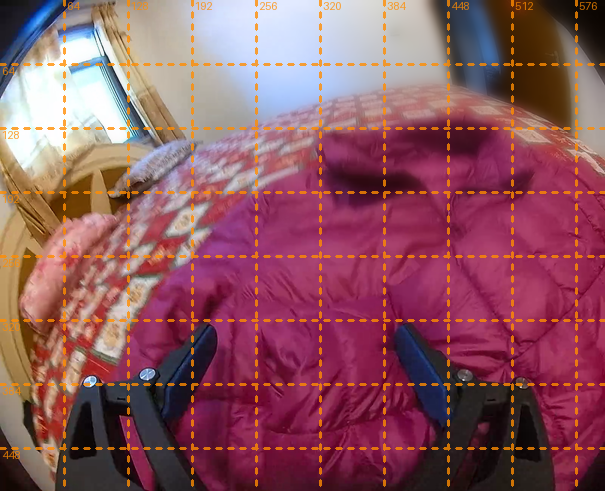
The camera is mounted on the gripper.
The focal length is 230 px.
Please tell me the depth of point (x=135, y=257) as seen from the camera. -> 37.7cm
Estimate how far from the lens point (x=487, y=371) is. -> 7.2cm
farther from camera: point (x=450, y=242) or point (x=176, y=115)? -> Point (x=176, y=115)
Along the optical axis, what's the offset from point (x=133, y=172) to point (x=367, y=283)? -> -84.3cm
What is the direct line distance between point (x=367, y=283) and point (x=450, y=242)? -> 7.0cm
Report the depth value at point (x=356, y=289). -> 12.8cm
